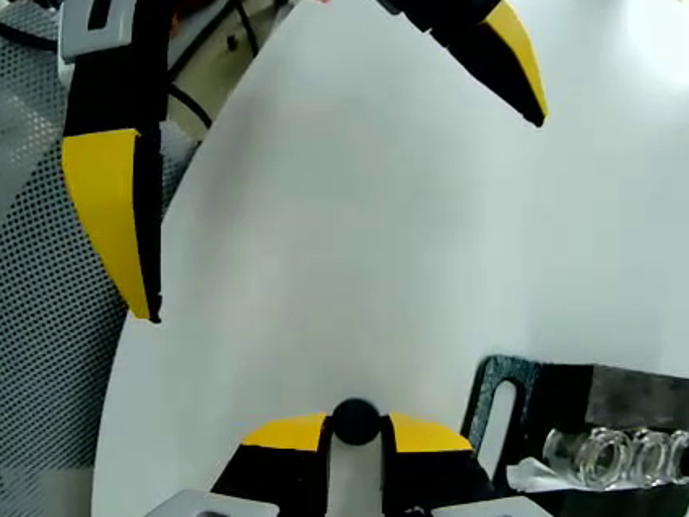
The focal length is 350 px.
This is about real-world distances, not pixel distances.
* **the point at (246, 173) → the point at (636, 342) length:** 23 cm
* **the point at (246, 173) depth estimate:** 18 cm
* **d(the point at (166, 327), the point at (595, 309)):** 21 cm
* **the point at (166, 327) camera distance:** 15 cm
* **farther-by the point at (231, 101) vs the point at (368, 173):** 3 cm
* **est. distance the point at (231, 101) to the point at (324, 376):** 18 cm
